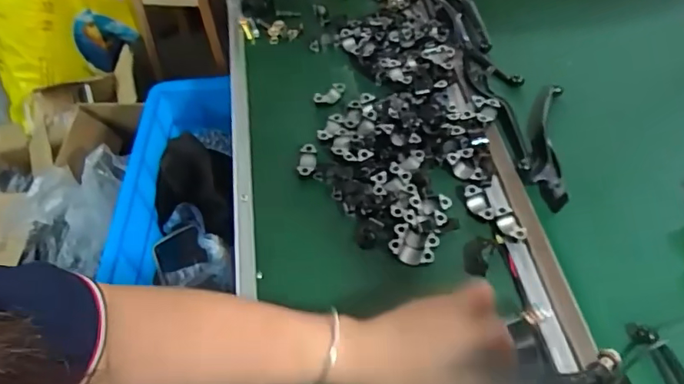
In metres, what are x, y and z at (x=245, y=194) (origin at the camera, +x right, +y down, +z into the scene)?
(-0.105, 0.003, 0.555)

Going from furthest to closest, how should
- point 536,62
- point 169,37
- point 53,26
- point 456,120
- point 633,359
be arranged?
point 169,37 > point 53,26 > point 536,62 > point 456,120 > point 633,359

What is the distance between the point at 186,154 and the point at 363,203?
352mm

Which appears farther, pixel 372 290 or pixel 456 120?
pixel 456 120

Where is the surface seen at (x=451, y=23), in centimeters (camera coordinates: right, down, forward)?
(15.1, -23.3, 70.6)

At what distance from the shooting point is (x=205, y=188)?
0.759m

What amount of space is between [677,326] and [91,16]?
1.737 meters

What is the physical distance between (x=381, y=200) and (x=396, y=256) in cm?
6.7

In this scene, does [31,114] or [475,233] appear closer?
[475,233]

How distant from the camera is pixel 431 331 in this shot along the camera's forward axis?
1.291 ft

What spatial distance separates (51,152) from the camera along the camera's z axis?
133.4 cm

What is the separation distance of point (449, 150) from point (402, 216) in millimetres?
107

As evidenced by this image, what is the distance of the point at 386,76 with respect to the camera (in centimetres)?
65.5

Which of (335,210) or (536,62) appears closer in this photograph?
(335,210)

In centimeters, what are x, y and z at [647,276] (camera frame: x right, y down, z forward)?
(29.5, 8.1, 49.4)

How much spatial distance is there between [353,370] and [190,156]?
485 millimetres

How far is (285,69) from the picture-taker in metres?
0.705

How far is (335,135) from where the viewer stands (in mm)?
596

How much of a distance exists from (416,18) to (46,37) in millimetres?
1317

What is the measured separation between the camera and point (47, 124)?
1.371 meters

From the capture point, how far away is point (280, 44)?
0.729 metres

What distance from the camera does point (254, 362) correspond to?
37.0 centimetres

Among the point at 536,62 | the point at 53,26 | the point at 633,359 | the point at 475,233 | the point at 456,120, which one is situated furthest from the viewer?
the point at 53,26
